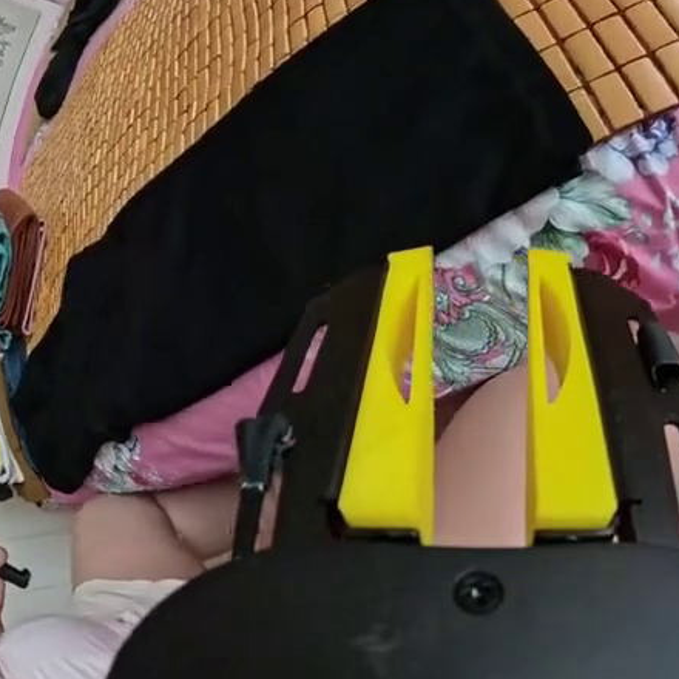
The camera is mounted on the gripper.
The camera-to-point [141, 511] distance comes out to 23 inches.
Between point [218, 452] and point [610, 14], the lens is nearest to point [610, 14].
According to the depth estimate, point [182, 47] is 20 inches from the camera.
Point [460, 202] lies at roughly 9 inches from the camera.
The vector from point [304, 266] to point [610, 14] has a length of 10 inches.
